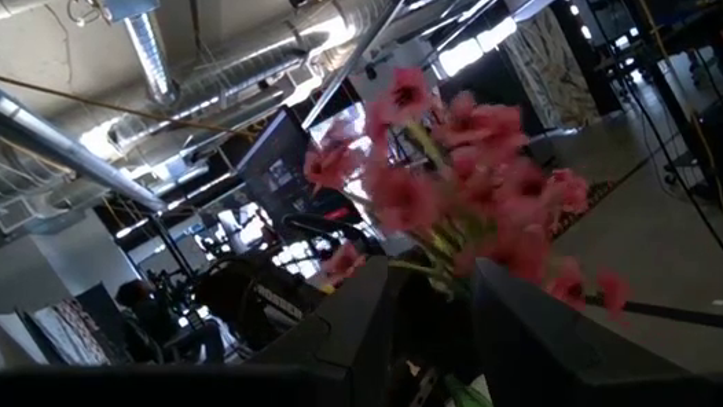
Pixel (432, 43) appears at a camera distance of 18.5 ft.
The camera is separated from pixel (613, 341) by 0.2 ft.
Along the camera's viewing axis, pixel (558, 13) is 17.3 ft out.
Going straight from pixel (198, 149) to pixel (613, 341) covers 19.1 ft.
